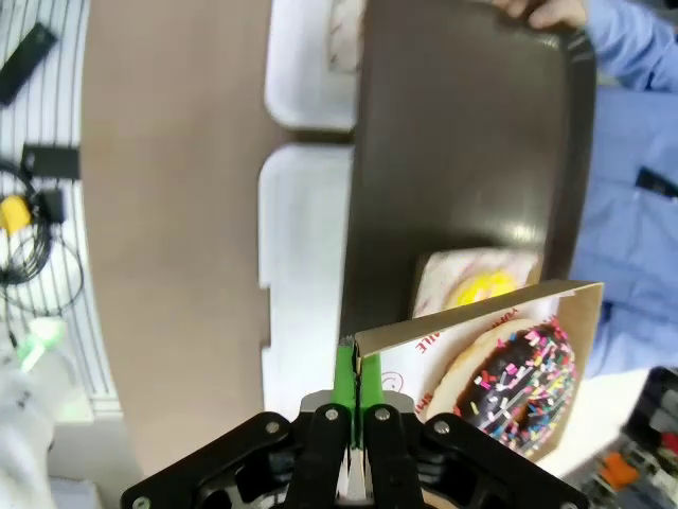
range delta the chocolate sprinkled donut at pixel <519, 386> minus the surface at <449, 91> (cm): -15.6
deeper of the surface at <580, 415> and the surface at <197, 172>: surface at <580, 415>
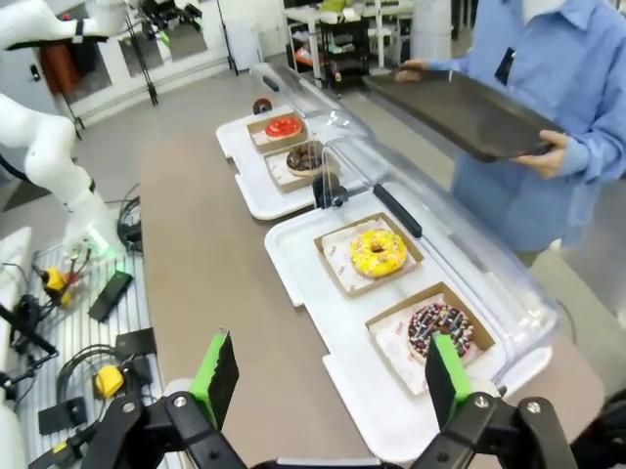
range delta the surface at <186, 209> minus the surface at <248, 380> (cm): 28.6
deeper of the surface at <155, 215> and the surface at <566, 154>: surface at <155, 215>
